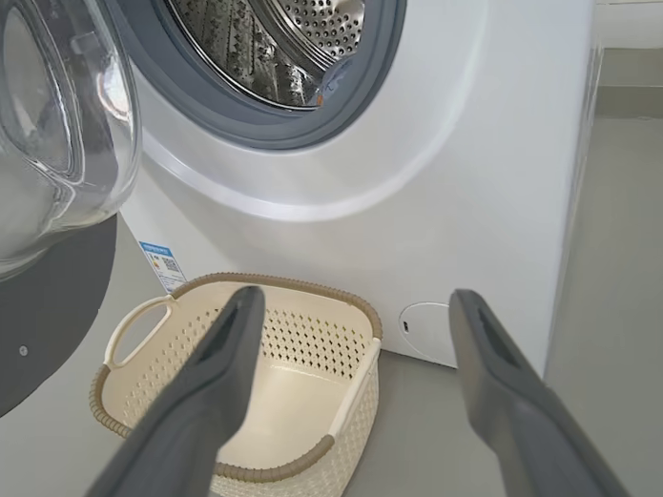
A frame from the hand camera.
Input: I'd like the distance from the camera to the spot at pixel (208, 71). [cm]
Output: 51.2 cm
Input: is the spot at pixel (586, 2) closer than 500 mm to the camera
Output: yes
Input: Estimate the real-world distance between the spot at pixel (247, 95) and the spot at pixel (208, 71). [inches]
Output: 2.0 in
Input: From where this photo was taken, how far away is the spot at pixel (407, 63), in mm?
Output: 351 mm
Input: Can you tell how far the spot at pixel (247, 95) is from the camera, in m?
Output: 0.531 m
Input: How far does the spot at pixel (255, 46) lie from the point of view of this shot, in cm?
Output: 64.0 cm
